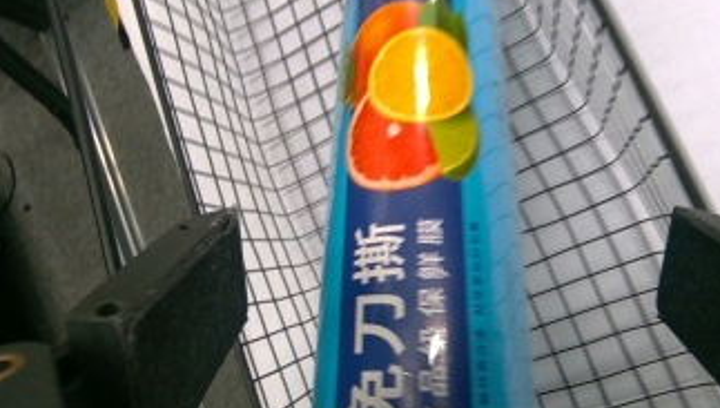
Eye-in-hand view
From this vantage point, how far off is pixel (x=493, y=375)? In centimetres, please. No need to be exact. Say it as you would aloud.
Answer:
Eleven centimetres.
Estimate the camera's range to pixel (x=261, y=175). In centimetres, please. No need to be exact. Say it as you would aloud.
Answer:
Twenty-four centimetres.
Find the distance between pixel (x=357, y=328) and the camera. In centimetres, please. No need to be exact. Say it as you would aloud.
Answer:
Twelve centimetres.
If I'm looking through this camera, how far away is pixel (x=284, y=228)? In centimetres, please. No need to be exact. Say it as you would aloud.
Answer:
Twenty-four centimetres.
